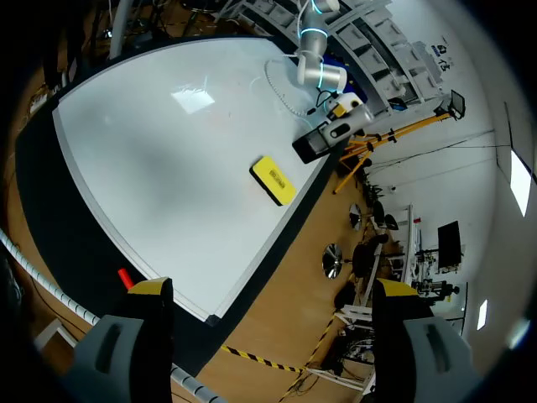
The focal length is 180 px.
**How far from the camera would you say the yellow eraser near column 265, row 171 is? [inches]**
14.2 inches

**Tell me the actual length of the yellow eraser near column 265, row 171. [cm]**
10.9 centimeters

